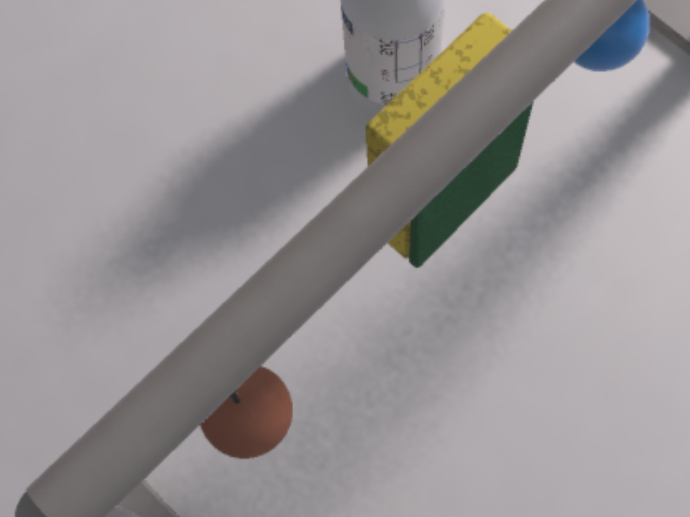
Operator: Estimate the distance between the camera and the ball at (251, 418). [cm] Tell me briefly.
Robot: Roughly 46.2 centimetres.
Operator: What's the length of the vector from the bottle at (391, 5) to point (383, 206) in cm? Tell me briefly.
Robot: 25.8 centimetres or so.
Operator: Please tell me the depth of the bottle at (391, 5) as seen from the camera. [cm] Tell me briefly.
Robot: I'd estimate 63.2 centimetres.
Operator: Depth estimate for point (431, 15), please. [cm] Tell me briefly.
Robot: 64.7 centimetres from the camera.
Operator: which one closer to camera, point (165, 88) or point (354, 12)? Tell me briefly.
Robot: point (354, 12)
Operator: How far off is point (383, 206) from whoever took this picture in cm? Tell me briefly.
Robot: I'd estimate 40.6 centimetres.
Operator: Determine whether point (57, 424) is positioned at a distance of less than 30 centimetres from the camera. True or false?
Robot: False
